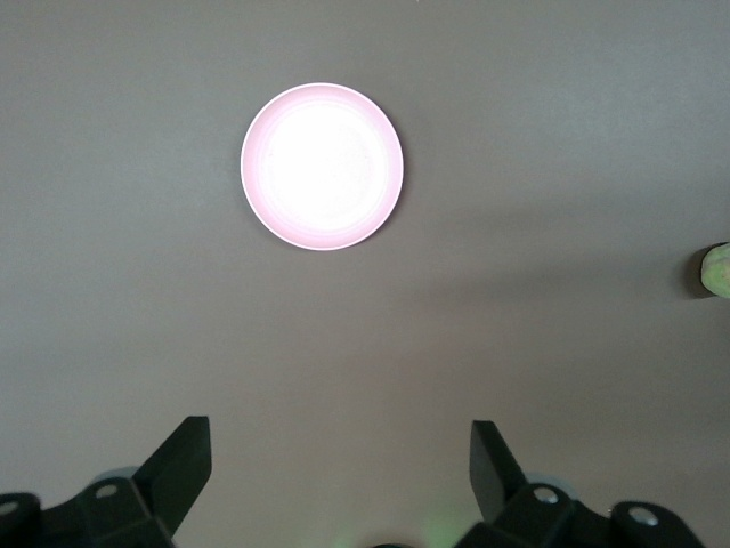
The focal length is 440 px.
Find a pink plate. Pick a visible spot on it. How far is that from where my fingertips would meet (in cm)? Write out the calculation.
Where the fingertips would meet: at (340, 446), depth ≈ 16.4 cm
Pink plate: at (321, 164), depth ≈ 55.0 cm
Ahead = object depth − fingertip depth = 55.0 − 16.4 = 38.6 cm
Right of the fingertips ≈ -4.9 cm
Down from the fingertips ≈ -20.4 cm
Straight-line distance = √(ahead² + right² + down²) = √(38.6² + (-4.9)² + (-20.4)²) = 43.9 cm
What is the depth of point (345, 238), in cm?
56.2
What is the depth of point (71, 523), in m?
0.098
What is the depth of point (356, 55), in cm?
53.2
